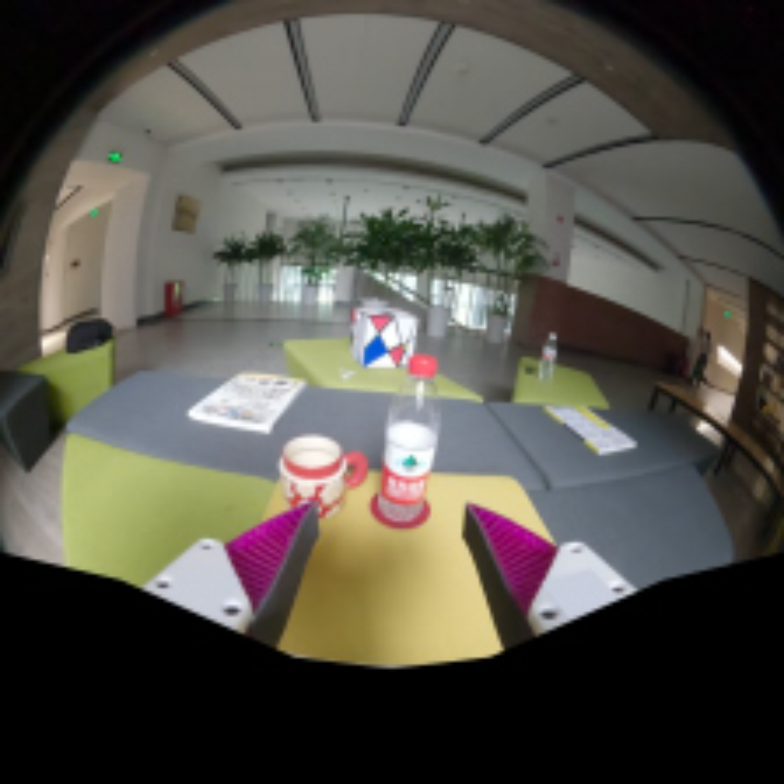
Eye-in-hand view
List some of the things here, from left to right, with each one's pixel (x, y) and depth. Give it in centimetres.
red fire extinguisher box: [173, 292], 401.7 cm
framed picture: [187, 211], 374.9 cm
green potted plant: [232, 253], 519.6 cm
white magazine: [250, 400], 77.8 cm
green potted plant: [267, 246], 532.4 cm
red and white mug: [313, 467], 35.8 cm
green potted plant: [316, 246], 556.5 cm
colorful geometric box: [386, 337], 116.5 cm
green potted plant: [386, 243], 355.3 cm
plastic bottle with red cap: [411, 425], 34.8 cm
green potted plant: [456, 253], 374.9 cm
green potted plant: [512, 246], 381.7 cm
white magazine: [600, 435], 82.3 cm

